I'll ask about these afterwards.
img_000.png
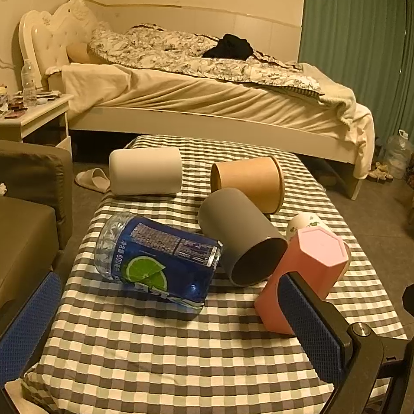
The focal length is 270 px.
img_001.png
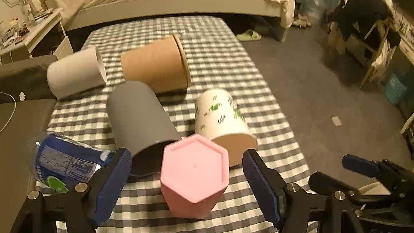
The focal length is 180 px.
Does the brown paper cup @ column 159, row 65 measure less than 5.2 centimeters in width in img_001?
no
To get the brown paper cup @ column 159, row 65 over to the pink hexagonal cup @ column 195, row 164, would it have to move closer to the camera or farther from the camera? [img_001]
closer
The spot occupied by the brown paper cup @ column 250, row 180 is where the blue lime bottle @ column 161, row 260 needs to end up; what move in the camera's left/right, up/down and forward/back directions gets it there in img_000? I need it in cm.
11.1 centimeters to the right, 7.5 centimeters up and 11.3 centimeters forward
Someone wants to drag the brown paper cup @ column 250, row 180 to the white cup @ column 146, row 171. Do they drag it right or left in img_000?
left
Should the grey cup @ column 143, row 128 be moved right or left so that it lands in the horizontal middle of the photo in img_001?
right
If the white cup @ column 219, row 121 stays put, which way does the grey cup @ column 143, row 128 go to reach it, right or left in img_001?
right
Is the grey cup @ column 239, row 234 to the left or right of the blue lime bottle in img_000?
right
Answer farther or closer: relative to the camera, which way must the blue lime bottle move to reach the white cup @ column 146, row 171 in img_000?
farther
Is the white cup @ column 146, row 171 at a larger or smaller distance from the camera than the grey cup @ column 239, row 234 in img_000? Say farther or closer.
farther
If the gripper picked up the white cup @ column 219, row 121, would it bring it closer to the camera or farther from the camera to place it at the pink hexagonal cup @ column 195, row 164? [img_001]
closer
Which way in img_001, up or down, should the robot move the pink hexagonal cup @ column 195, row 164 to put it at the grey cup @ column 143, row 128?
up
